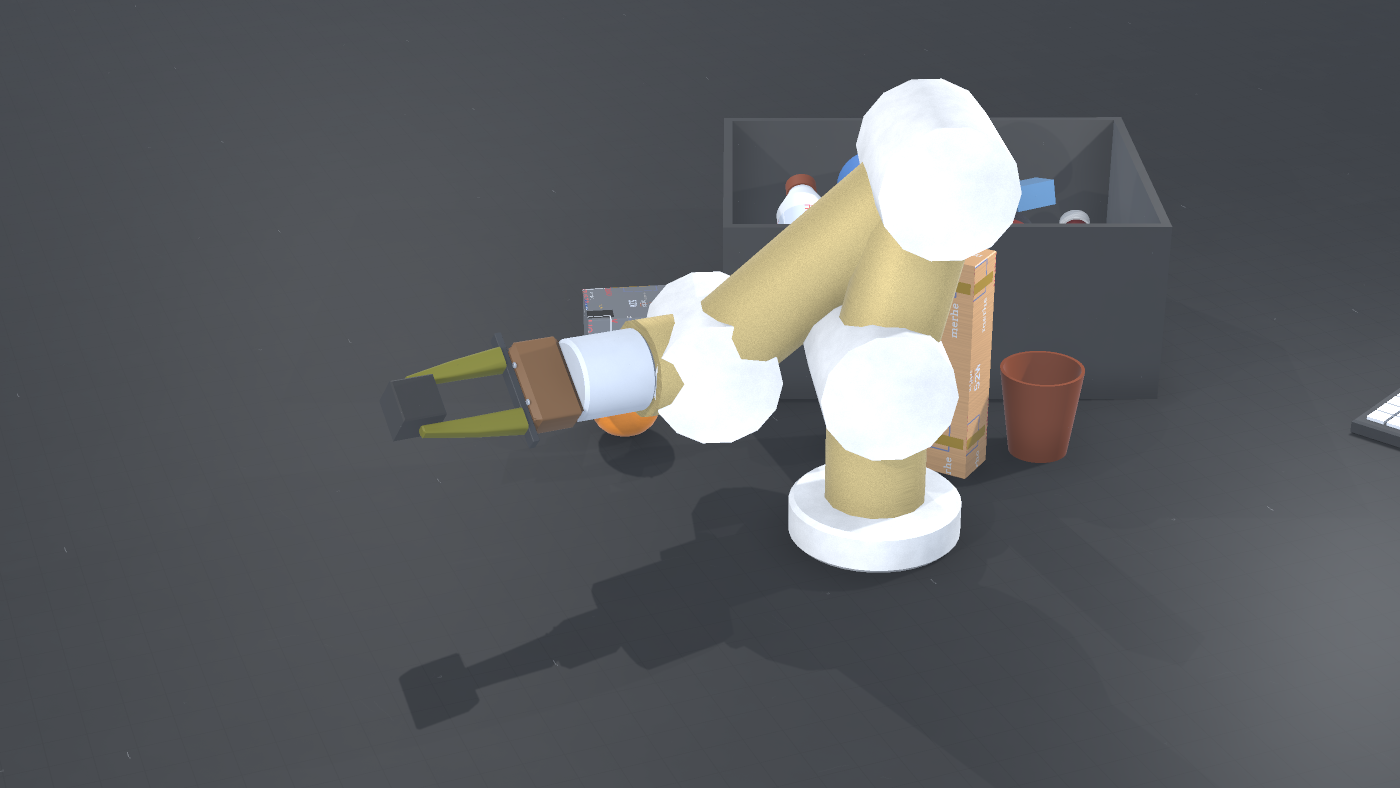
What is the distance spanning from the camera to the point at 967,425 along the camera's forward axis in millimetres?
1963

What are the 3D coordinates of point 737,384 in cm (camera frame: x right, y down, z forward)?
(3.1, -0.8, 189.5)

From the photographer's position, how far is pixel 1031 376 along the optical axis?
2.04 meters

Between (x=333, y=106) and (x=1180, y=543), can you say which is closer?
(x=1180, y=543)

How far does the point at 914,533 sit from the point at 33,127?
1.48 meters

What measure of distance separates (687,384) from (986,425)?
0.28 metres

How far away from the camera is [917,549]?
1.84m

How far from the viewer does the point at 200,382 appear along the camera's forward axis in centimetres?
217.3

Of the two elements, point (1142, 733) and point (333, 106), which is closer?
point (1142, 733)

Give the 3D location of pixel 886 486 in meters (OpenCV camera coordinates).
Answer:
(0.149, 0.074, 1.839)

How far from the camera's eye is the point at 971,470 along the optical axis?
1.99 meters

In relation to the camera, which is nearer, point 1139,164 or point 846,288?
point 846,288

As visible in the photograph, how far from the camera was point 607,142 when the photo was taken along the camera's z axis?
277.3 centimetres

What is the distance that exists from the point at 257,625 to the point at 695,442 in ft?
1.50

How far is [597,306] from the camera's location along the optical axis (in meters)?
2.17

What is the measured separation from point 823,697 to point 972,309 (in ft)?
1.31

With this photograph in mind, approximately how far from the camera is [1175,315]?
2297 mm

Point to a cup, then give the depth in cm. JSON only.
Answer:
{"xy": [1040, 403], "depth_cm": 197.8}
